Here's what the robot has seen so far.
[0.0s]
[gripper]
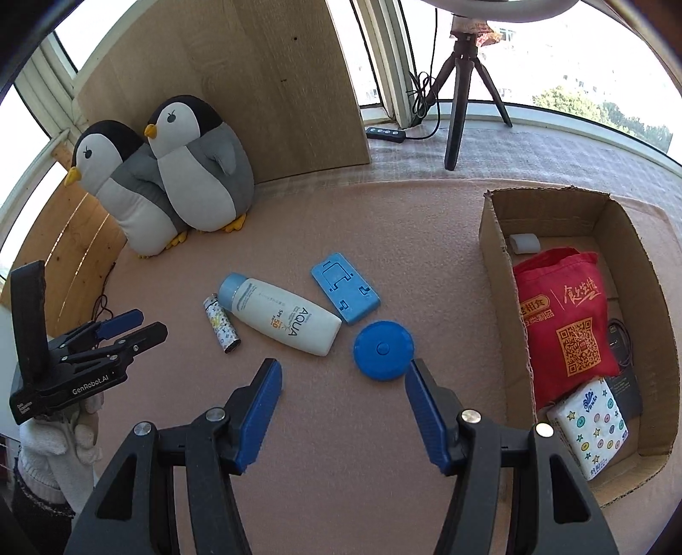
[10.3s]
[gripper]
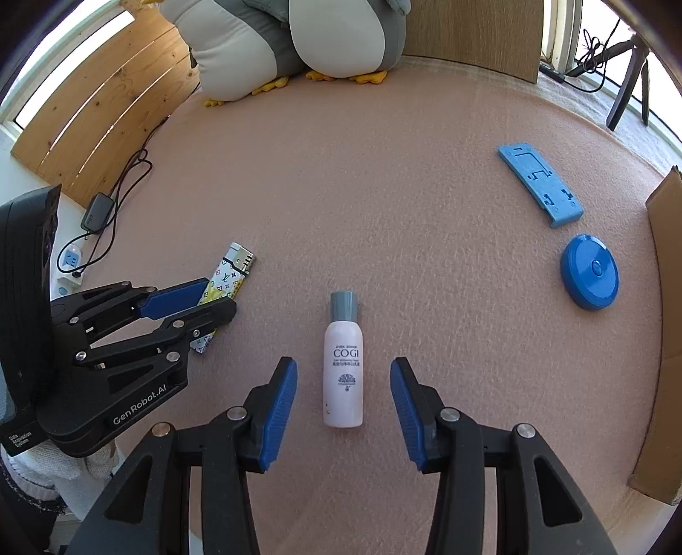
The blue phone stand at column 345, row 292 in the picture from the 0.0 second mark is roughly 1.5 inches across.
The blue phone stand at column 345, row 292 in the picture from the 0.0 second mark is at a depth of 9.7 inches.
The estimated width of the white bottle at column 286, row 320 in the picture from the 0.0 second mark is 1.8 inches.
